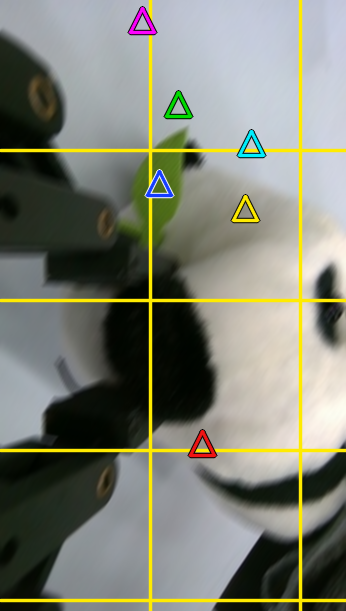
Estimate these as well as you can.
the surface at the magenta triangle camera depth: 147 millimetres
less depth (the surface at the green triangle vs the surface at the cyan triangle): the surface at the green triangle
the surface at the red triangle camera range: 93 millimetres
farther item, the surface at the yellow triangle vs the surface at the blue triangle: the surface at the blue triangle
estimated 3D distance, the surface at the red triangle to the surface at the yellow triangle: 75 millimetres
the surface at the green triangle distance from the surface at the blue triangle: 78 millimetres
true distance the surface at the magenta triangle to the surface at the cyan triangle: 96 millimetres
